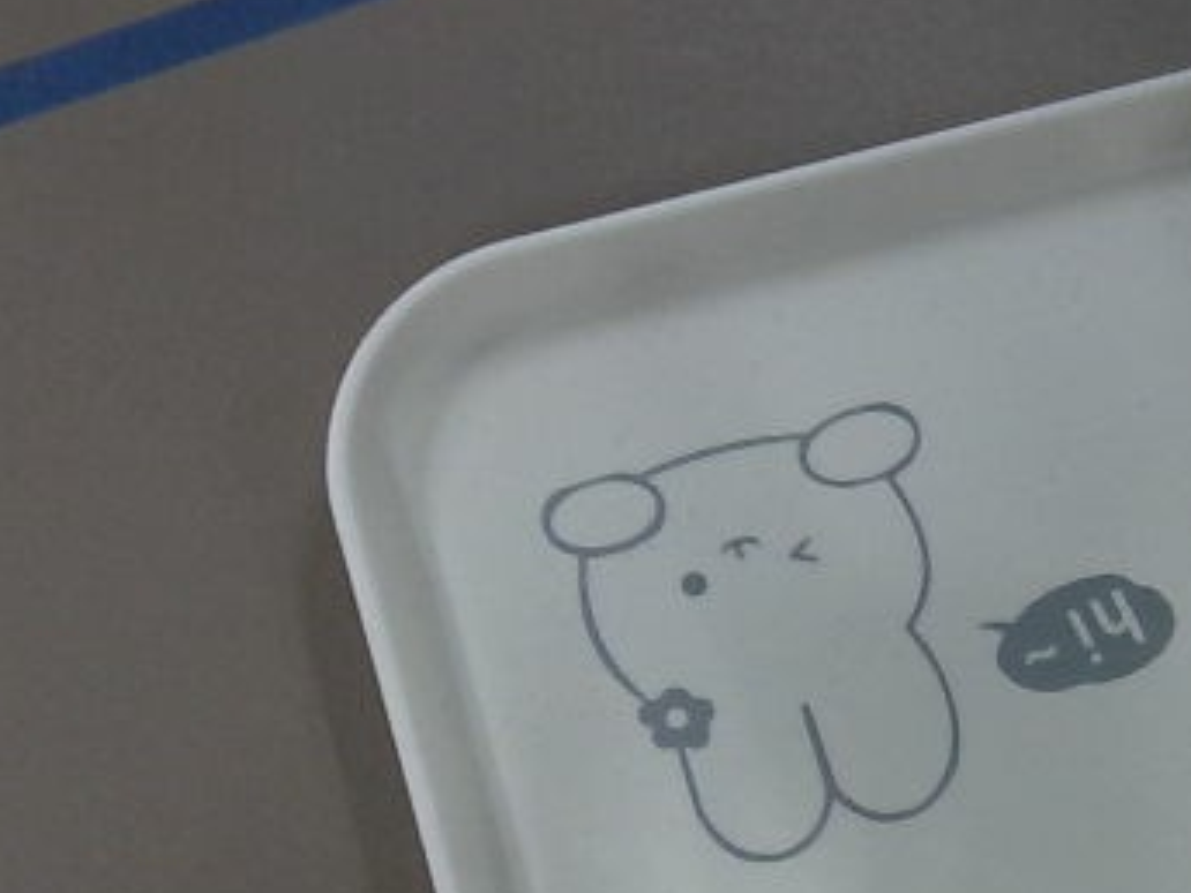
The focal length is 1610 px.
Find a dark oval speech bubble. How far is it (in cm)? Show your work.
Position in the image: (1099, 628)
Edges: (1003, 667), (1163, 603)
Size in pixels = √((1163 − 1003)² + (667 − 603)²) = 172 px
Physical size ≈ 2.7 cm
Distance = focal length × physical size ÷ size in pixels = 1610 × 2.7 ÷ 172 = 25.3 cm
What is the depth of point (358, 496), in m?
0.234
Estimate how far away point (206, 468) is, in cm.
24.3
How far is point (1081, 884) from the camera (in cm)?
23.6
